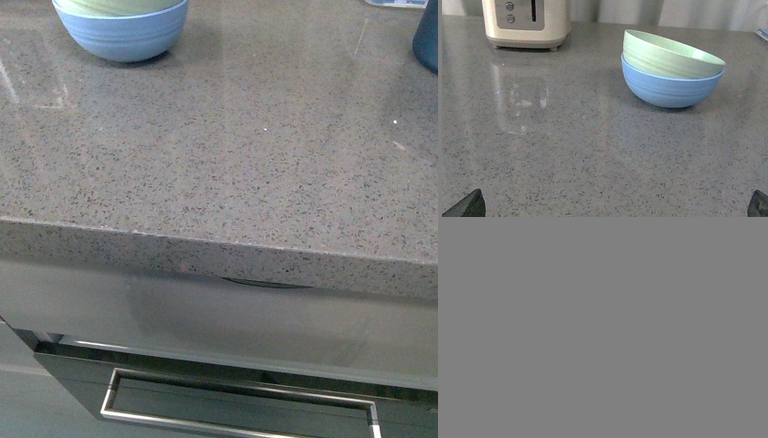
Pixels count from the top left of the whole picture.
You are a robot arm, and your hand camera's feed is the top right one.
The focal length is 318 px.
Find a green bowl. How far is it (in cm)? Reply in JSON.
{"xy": [671, 56], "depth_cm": 36.7}
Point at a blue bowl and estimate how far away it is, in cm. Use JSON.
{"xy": [671, 87], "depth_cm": 37.5}
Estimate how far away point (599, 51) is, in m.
0.61
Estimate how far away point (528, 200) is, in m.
0.27
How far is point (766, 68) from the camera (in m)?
0.58
